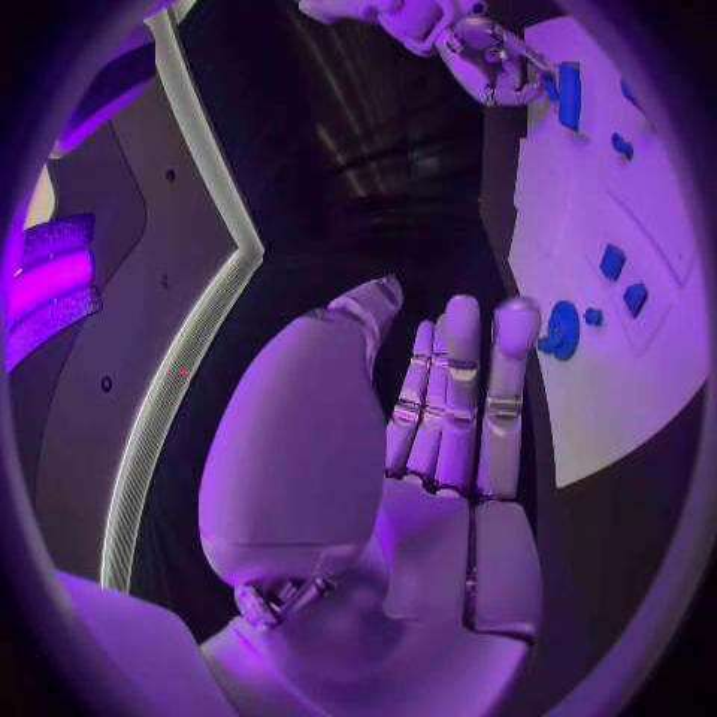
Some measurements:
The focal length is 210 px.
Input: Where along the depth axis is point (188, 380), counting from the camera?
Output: approximately 106.9 cm
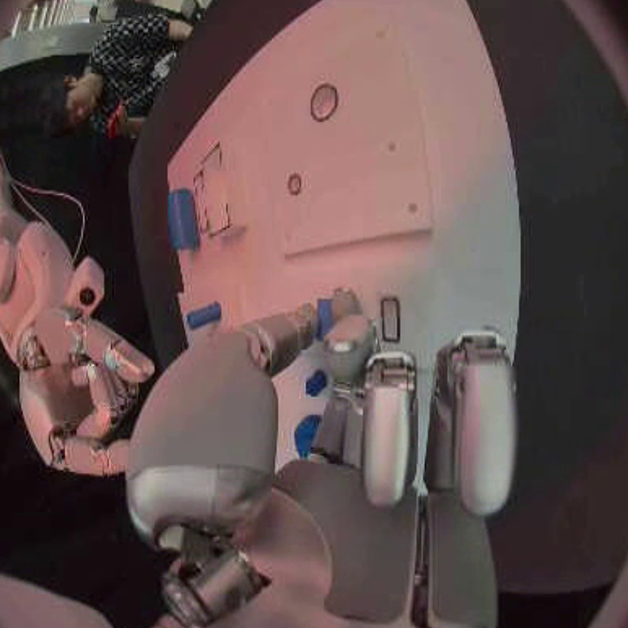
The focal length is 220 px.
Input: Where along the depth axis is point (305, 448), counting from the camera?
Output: approximately 18.8 cm
